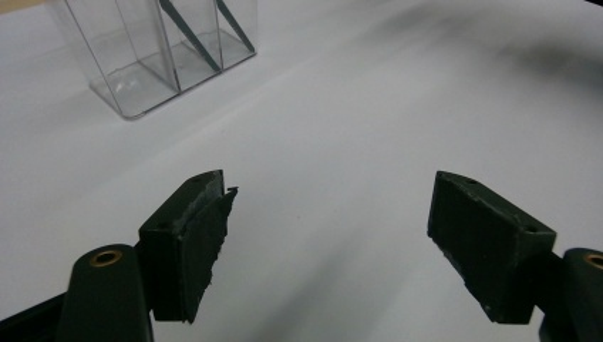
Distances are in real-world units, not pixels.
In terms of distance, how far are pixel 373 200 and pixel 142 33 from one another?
174mm

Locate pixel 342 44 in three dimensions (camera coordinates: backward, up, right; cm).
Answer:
(-30.0, 12.3, 3.9)

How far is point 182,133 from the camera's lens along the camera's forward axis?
0.214 m

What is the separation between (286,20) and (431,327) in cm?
29.6

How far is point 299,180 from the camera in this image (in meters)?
0.200

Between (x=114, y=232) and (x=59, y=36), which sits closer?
(x=114, y=232)

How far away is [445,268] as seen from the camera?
0.174 meters

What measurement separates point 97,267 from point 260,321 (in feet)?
0.335

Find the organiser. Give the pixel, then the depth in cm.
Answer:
[152, 57], 19.9 cm

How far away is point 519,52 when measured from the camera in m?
0.328

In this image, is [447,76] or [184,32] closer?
[184,32]

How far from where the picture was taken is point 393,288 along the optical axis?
6.46 inches

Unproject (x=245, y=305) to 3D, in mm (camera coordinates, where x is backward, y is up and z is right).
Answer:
(-151, -66, -28)

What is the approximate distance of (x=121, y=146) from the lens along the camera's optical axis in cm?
20.2

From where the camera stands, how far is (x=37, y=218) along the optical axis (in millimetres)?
166

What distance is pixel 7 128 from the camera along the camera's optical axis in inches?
7.92

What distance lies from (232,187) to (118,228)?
0.215 feet

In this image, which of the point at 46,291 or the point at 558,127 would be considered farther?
the point at 558,127
